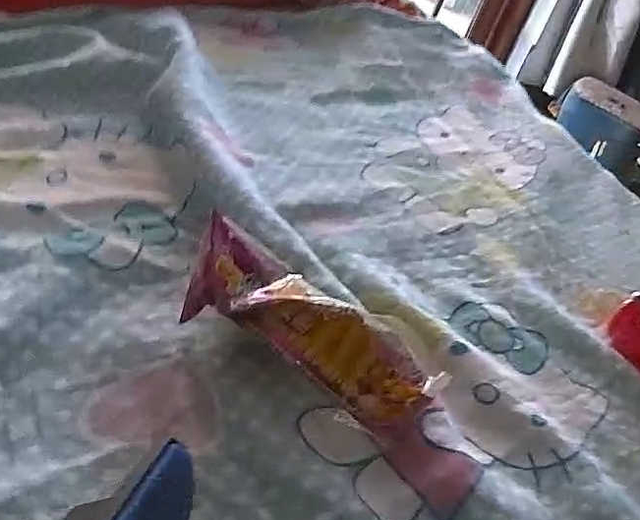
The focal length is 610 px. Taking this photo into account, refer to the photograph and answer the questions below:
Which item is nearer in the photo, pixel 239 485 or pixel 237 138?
pixel 239 485

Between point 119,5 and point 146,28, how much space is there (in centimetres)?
5.1

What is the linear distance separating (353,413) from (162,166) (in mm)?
127

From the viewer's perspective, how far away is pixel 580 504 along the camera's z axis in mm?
164

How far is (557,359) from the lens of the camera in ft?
0.713

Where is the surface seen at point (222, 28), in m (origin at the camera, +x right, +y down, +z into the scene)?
(-0.063, -0.141, 0.352)

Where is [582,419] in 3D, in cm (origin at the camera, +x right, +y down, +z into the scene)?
(9.3, 5.7, 19.7)

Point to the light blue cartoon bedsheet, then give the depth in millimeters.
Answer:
(20, 290), 168 millimeters

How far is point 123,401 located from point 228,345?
1.46 inches

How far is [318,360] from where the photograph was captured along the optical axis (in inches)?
6.88

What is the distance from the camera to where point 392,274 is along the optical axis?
226mm

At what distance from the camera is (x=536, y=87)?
76.85 inches

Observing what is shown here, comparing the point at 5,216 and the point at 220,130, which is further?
the point at 220,130

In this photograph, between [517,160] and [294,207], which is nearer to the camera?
[294,207]

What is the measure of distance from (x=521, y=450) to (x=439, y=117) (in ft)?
0.724

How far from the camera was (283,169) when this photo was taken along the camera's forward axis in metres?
0.257

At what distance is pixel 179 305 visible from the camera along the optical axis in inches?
7.29

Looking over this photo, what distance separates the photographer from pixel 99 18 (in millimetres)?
304
